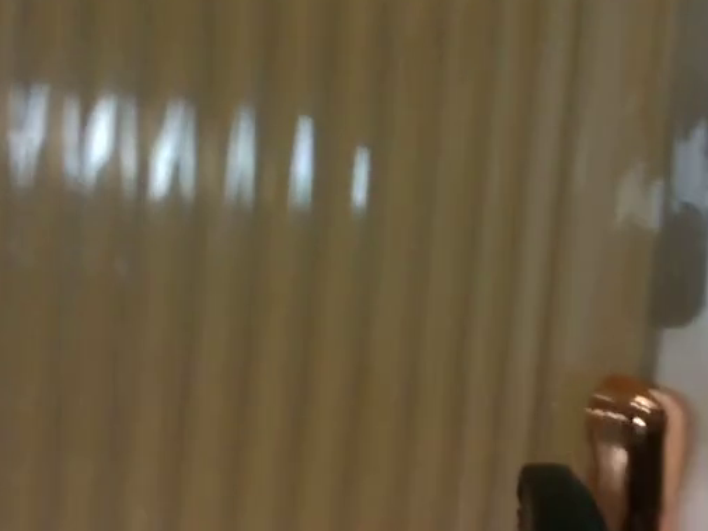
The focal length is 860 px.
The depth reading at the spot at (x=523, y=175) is 16 cm.
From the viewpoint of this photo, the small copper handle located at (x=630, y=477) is 14 cm away.
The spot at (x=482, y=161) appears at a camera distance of 16 cm.
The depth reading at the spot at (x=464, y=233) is 16 cm.
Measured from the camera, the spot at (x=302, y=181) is 16 cm away.
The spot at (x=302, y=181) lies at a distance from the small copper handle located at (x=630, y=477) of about 8 cm.
